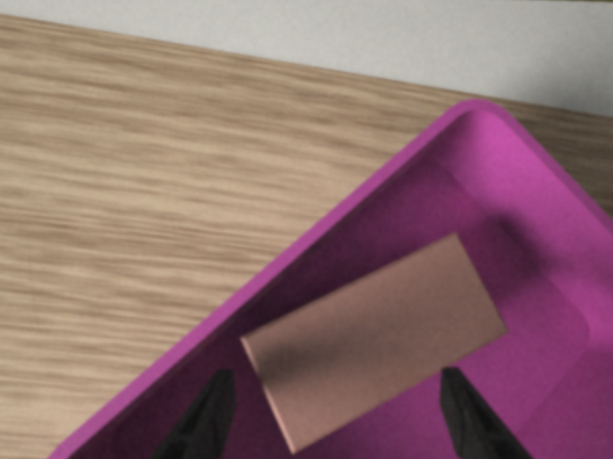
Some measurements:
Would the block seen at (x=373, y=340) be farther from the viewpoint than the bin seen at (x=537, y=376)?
No.
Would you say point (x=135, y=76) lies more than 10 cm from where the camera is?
Yes.
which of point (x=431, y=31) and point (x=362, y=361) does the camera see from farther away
point (x=431, y=31)
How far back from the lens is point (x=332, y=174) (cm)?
19.8
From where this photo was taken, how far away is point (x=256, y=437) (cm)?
17.1
